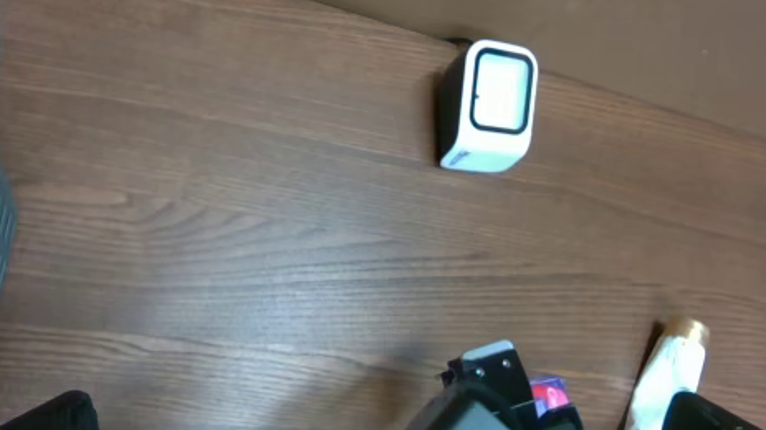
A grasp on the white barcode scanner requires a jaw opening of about 0.103m.
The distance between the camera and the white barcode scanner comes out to 0.555m.
